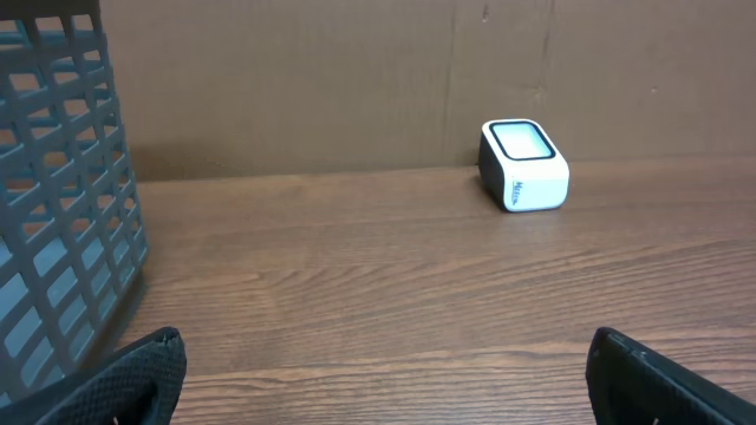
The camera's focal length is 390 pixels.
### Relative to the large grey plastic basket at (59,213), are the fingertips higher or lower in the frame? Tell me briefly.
In the frame, the fingertips appear lower than the large grey plastic basket at (59,213).

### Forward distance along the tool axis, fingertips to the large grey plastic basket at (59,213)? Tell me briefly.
About 13.5 cm, forward only.

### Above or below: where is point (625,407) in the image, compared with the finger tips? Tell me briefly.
Point (625,407) appears below the finger tips in the image.

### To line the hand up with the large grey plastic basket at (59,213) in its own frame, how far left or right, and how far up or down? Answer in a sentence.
Move the gripper 19.3 cm to the left and 2.8 cm down.

